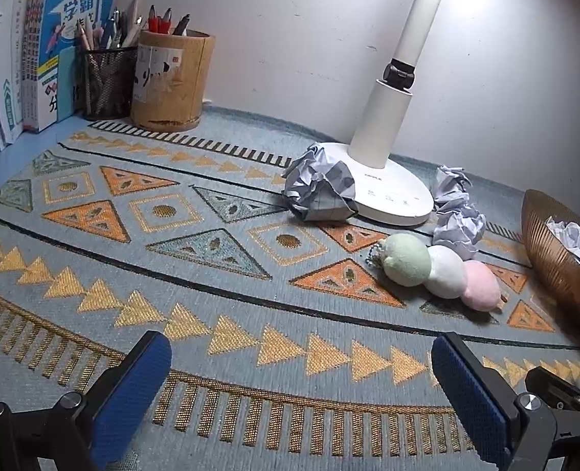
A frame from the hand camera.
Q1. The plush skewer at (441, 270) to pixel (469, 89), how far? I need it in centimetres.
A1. It's about 30.2 cm.

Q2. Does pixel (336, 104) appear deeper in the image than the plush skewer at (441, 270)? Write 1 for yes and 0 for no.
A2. 1

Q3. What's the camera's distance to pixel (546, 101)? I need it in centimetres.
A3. 33.4 cm.

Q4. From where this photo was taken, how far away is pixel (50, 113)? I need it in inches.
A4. Roughly 11.5 in.

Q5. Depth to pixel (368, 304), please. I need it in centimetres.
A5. Its depth is about 20.8 cm.

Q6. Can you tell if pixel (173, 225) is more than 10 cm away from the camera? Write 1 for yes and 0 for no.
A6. 1

